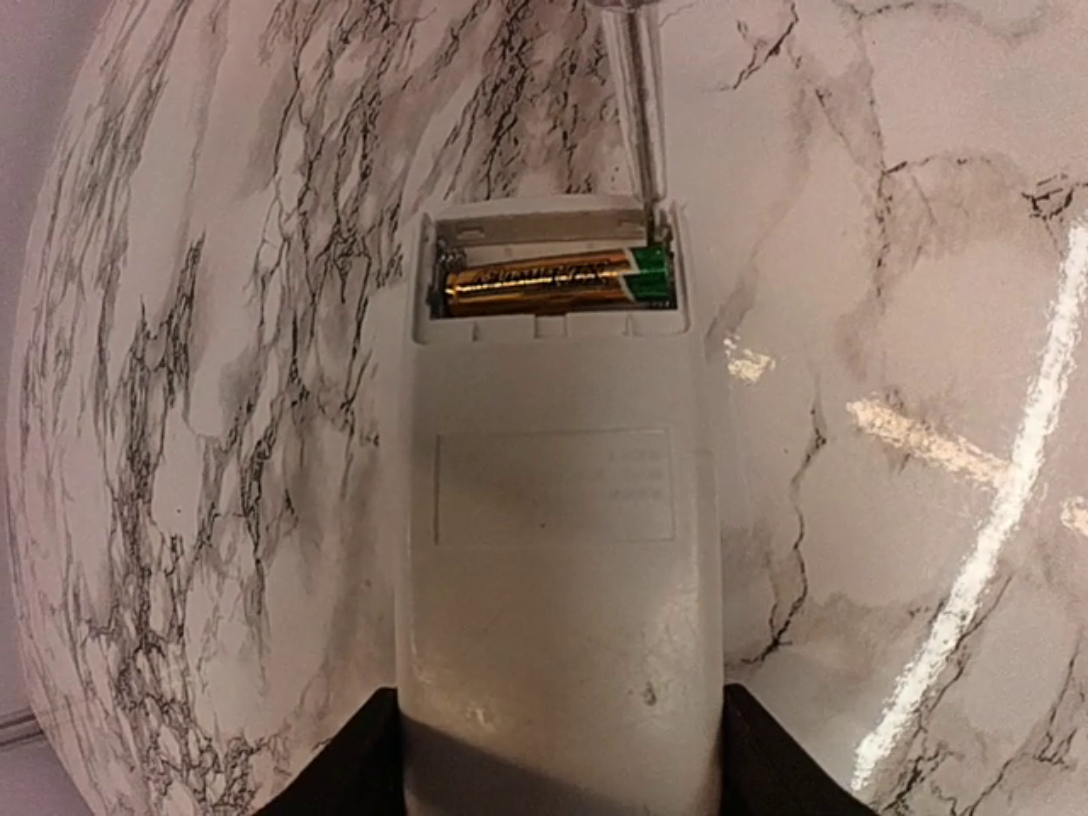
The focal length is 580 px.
In the real world, the longest dimension of the battery at <617, 279> is about 4.3 cm.
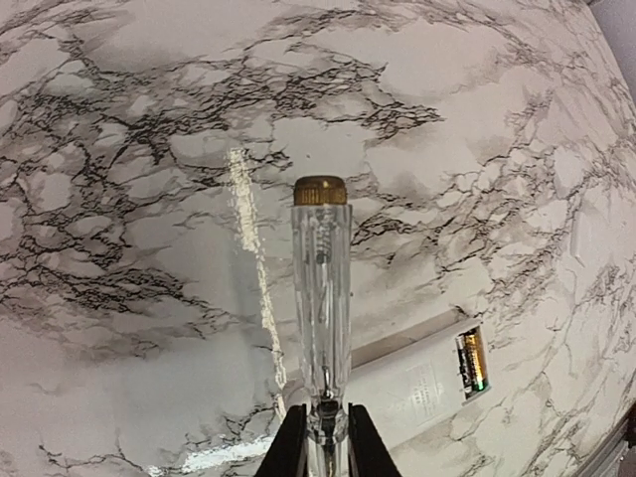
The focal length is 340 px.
In the real world, the longest dimension of the brass cap at <312, 189> is about 1.2 cm.
